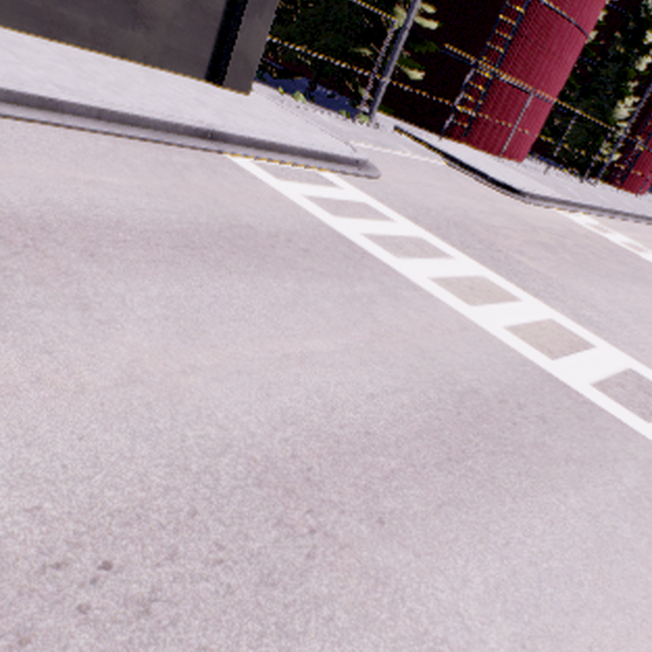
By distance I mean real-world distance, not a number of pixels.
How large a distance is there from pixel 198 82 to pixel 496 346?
419 inches

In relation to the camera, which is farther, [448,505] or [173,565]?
[448,505]

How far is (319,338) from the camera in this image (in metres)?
6.63

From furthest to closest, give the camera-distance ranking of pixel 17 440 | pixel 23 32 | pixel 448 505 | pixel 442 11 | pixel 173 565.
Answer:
1. pixel 442 11
2. pixel 23 32
3. pixel 448 505
4. pixel 17 440
5. pixel 173 565

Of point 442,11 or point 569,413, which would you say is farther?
point 442,11

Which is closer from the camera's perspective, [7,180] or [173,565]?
[173,565]

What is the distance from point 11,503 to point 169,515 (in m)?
0.82

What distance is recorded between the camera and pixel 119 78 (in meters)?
12.7

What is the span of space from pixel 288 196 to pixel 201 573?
8271 mm

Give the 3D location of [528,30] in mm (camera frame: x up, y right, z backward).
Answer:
(11919, 8228, -28267)

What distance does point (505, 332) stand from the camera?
911 centimetres

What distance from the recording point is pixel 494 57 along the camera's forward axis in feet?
92.7

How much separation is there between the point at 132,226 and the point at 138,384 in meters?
3.08

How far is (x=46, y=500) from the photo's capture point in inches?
137

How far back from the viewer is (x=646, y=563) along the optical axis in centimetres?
521

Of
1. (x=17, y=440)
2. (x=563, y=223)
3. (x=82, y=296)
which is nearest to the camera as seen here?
(x=17, y=440)

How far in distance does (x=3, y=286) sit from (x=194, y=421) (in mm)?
1968

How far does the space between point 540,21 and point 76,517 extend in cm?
3000

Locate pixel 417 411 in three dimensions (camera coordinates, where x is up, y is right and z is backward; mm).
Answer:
(-798, 834, -6036)

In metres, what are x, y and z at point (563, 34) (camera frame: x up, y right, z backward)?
(12.34, 10.16, -29.68)

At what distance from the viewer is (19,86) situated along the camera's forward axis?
370 inches

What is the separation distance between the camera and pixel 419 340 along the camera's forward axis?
7617 millimetres

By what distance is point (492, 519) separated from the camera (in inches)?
194
